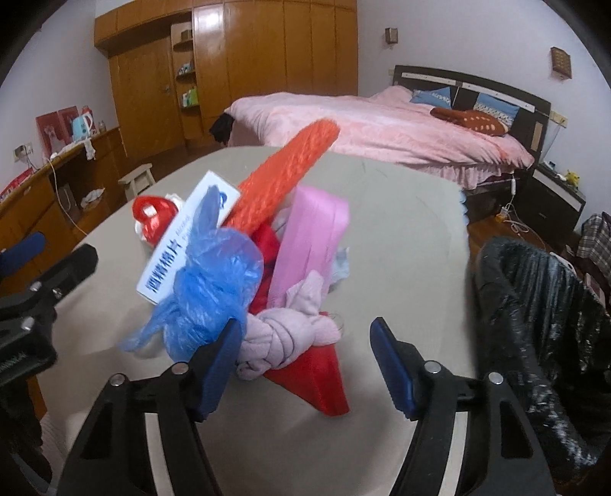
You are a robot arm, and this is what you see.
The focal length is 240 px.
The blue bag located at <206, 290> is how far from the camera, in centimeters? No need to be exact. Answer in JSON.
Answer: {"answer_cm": 11}
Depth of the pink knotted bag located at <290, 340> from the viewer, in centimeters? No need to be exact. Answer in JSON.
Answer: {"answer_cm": 13}
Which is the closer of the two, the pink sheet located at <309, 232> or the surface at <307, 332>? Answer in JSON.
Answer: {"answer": "surface at <307, 332>"}
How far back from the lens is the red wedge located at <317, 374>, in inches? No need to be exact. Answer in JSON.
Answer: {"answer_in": 5}
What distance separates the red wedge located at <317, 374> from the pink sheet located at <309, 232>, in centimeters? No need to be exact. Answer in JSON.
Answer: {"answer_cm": 9}
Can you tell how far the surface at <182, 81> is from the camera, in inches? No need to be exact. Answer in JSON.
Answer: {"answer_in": 82}
